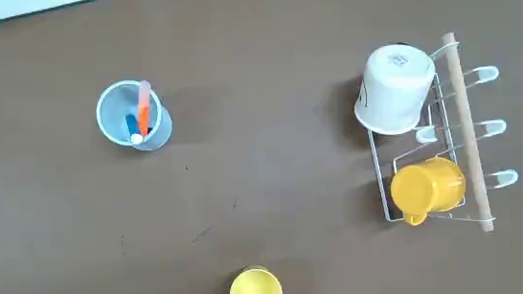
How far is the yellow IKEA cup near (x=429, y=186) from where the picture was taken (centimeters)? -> 46 cm.
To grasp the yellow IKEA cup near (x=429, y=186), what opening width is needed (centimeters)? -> 9 cm.
